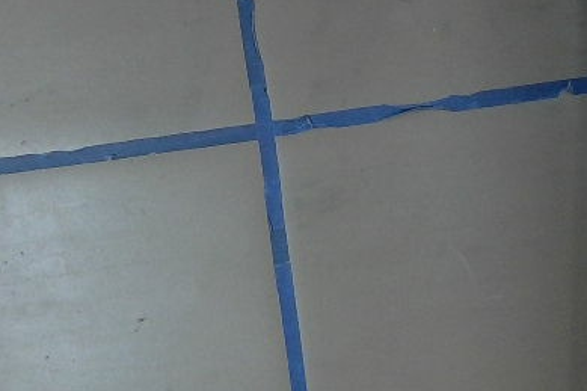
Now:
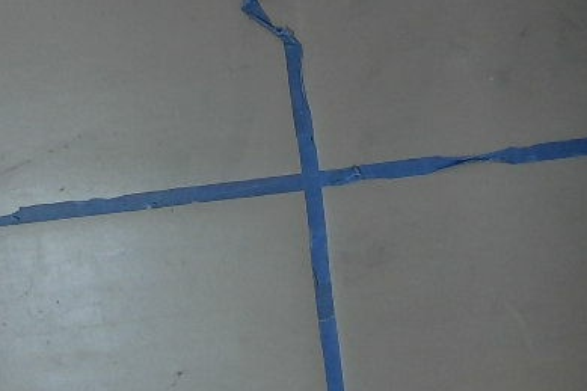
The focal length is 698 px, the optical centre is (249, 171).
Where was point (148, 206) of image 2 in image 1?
[108, 157]
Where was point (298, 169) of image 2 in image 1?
[251, 120]
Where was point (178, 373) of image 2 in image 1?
[141, 320]
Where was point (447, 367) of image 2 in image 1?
[397, 307]
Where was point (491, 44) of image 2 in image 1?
out of view
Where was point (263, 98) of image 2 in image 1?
[217, 51]
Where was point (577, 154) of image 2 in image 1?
[515, 101]
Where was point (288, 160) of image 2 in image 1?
[243, 111]
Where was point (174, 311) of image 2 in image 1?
[135, 259]
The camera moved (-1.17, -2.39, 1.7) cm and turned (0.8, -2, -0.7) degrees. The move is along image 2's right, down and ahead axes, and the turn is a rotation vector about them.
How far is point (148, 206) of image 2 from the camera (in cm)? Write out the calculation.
In image 1: (108, 157)
Lens distortion: small
With the camera's turn undone = (108, 157) rotated by (-0.8, 2, 0.7) degrees = (133, 165)
Parallax in y = 165 − 206 = -41 px
Pixels from centre = 165 − 171 = -6 px
Depth = (focal length × move down − pixels from centre × move ahead) ÷ parallax = (698 × (-2.39) − (-6) × 1.7) ÷ (-41) = (-1668.22 − (-10.2)) ÷ (-41) = -1658.02 ÷ (-41) = 40.4 cm
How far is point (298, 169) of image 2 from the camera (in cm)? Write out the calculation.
In image 1: (251, 120)
Lens distortion: small
With the camera's turn undone = (251, 120) rotated by (-0.8, 2, 0.7) degrees = (276, 130)
Parallax in y = 130 − 169 = -39 px
Pixels from centre = 130 − 171 = -41 px
Depth = (focal length × move down − pixels from centre × move ahead) ÷ parallax = (698 × (-2.39) − (-41) × 1.7) ÷ (-39) = (-1668.22 − (-69.7)) ÷ (-39) = -1598.52 ÷ (-39) = 41.0 cm
